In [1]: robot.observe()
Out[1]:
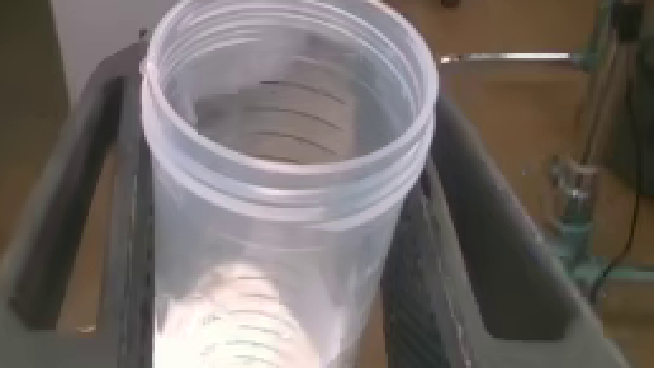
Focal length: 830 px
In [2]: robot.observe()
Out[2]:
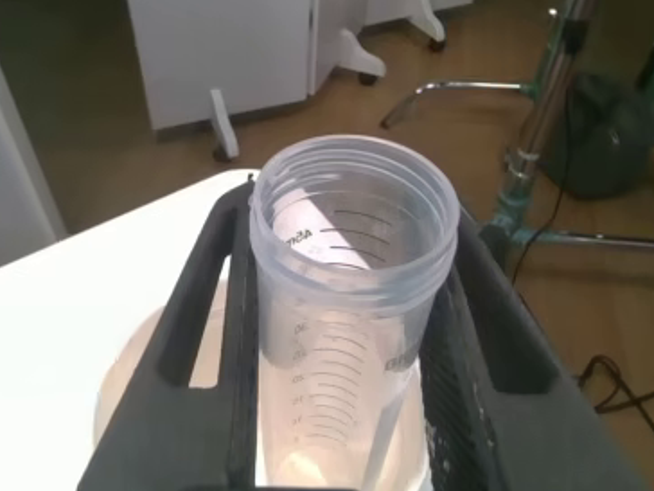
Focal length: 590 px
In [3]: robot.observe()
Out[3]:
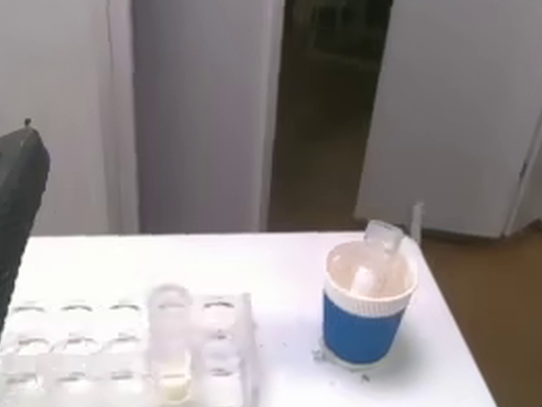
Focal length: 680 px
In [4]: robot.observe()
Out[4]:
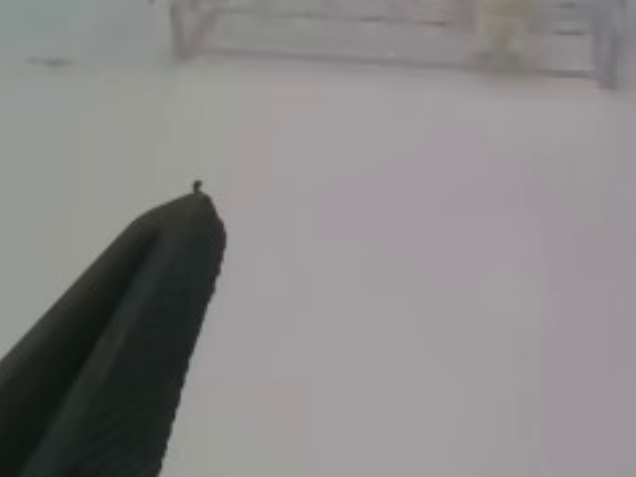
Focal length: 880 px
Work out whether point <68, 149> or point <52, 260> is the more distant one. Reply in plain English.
Point <68, 149> is the more distant one.
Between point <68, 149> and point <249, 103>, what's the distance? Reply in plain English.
~0.09 meters
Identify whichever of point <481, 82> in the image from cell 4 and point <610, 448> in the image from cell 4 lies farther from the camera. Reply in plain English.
Point <481, 82> in the image from cell 4 is more distant.
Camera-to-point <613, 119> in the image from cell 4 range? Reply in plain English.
It's roughly 0.43 meters from the lens.
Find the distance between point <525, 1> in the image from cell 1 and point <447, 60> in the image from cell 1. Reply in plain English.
Looks like 0.32 meters.
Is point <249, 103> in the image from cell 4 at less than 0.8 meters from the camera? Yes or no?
yes
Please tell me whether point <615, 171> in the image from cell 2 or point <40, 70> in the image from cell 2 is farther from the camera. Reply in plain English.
Point <40, 70> in the image from cell 2, by depth.
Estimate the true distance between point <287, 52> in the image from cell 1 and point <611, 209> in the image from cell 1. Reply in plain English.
Roughly 1.39 meters in a straight line.
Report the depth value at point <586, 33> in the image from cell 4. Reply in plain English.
About 0.49 meters.
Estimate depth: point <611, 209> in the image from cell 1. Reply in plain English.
Looks like 1.43 meters.
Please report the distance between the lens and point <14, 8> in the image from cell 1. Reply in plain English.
I'd estimate 1.84 meters.
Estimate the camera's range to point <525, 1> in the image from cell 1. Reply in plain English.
Depth: 1.88 meters.
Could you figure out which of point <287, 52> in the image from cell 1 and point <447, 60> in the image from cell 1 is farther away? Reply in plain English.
My answer is point <447, 60> in the image from cell 1.
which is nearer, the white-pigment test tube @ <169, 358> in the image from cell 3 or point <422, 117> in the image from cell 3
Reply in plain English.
The white-pigment test tube @ <169, 358> in the image from cell 3 is nearer.
